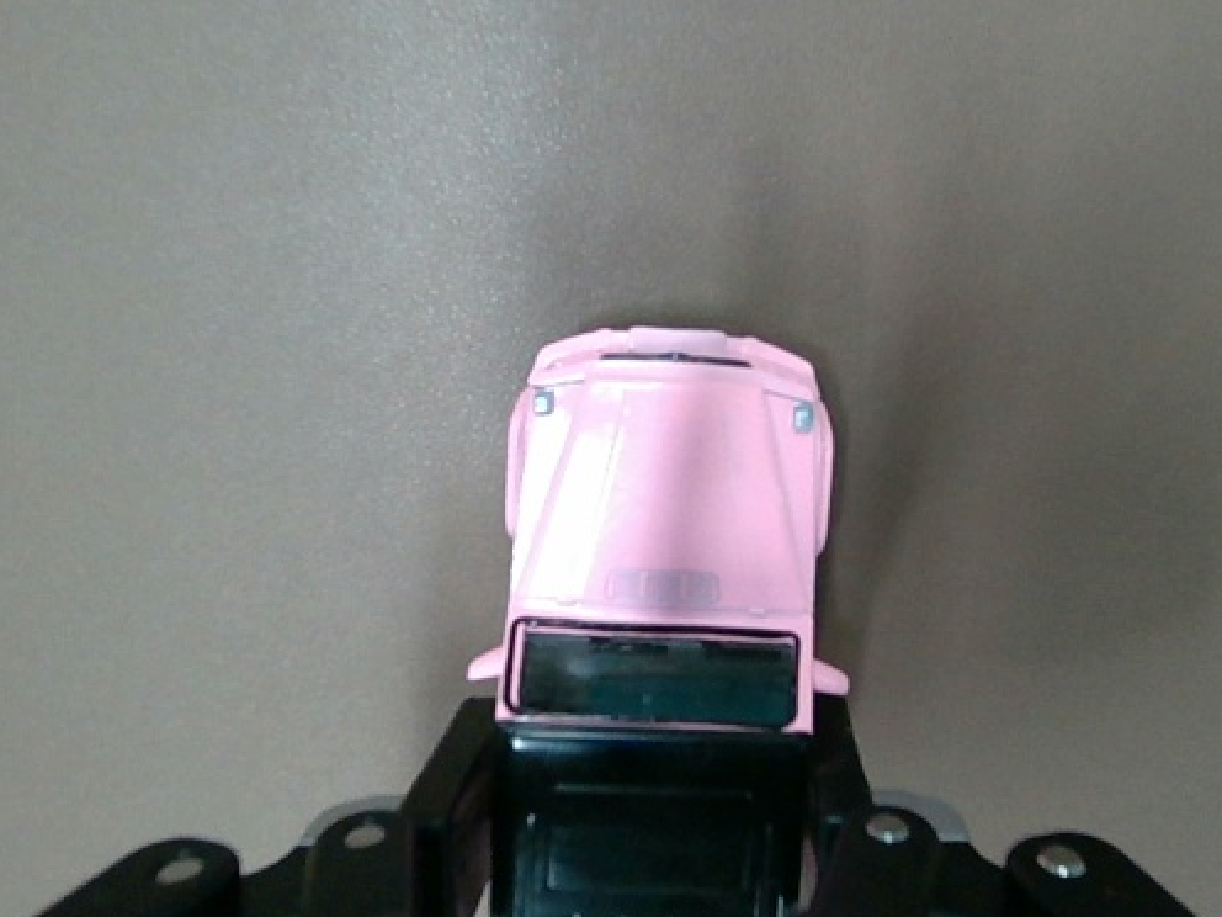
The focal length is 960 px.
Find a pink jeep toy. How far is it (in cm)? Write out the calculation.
Pixel: (671, 452)
Endpoints: (656, 723), (669, 331)
Apparent size = sqrt((669 - 656)^2 + (723 - 331)^2) = 392 px
Physical size: about 5.7 cm
Distance = focal length * physical size / apparent size = 960 * 5.7 / 392 = 14.0 cm
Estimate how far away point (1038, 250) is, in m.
0.17
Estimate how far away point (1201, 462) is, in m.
0.17
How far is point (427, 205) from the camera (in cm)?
16.3
